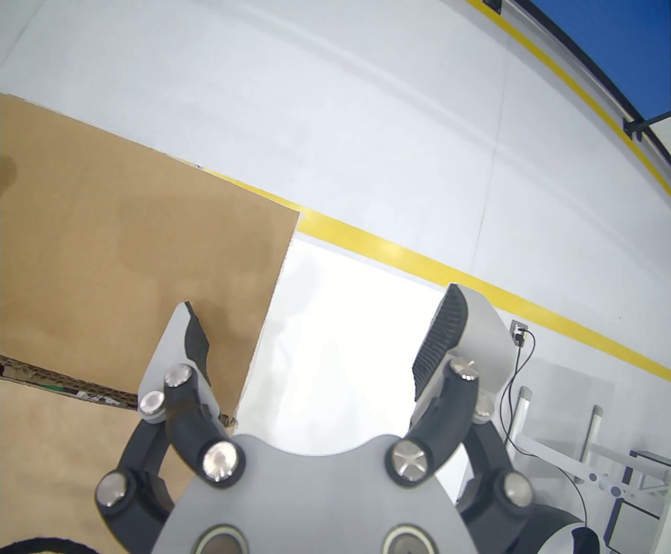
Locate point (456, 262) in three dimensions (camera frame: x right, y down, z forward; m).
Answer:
(0.588, -0.084, 1.139)

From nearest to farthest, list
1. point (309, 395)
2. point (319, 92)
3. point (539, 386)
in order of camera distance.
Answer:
point (309, 395), point (319, 92), point (539, 386)

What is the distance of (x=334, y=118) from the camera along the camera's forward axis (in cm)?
97.0

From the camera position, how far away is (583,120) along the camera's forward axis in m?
1.518

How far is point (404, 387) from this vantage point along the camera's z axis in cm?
34.6

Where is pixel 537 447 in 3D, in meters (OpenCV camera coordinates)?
(0.957, 0.748, 1.091)

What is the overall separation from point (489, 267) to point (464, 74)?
1.012m

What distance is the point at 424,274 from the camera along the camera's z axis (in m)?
1.078

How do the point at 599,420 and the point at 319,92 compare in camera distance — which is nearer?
the point at 319,92

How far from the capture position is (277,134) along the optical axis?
89.6 centimetres

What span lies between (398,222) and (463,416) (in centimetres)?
105.4

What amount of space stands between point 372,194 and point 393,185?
113 mm

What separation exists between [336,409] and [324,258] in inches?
7.50

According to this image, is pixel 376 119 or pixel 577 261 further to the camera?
pixel 577 261

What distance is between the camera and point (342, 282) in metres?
0.319

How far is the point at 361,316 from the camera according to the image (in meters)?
0.328

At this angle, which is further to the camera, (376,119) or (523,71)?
(523,71)

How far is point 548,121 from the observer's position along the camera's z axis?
4.591ft

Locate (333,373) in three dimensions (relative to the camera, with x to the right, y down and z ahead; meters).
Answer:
(0.005, 0.117, 0.319)

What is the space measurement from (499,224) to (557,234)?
49.1cm

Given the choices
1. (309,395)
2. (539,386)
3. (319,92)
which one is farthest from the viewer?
(539,386)

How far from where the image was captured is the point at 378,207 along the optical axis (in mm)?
1018

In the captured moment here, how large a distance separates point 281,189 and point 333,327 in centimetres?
71.6
